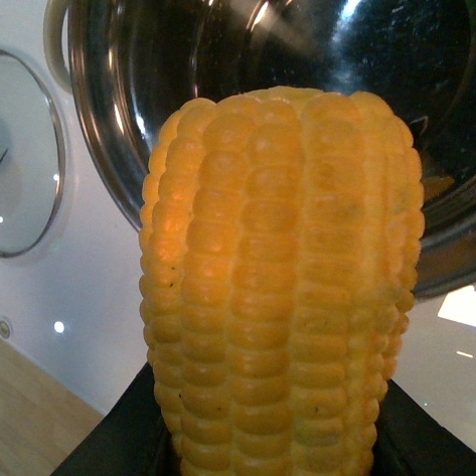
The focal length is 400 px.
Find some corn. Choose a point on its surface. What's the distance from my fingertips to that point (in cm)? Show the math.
Where the fingertips would meet: at (252, 329), depth ≈ 10.0 cm
Corn: at (282, 229), depth ≈ 6.2 cm
Ahead = object depth - fingertip depth = 6.2 - 10.0 = -3.8 cm
Right of the fingertips ≈ 0.2 cm
Down from the fingertips ≈ -2.4 cm
Straight-line distance = √(ahead² + right² + down²) = √((-3.8)² + 0.2² + (-2.4)²) = 4.5 cm
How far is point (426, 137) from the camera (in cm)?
23.5
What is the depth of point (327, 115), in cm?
6.4
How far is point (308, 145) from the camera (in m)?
0.06
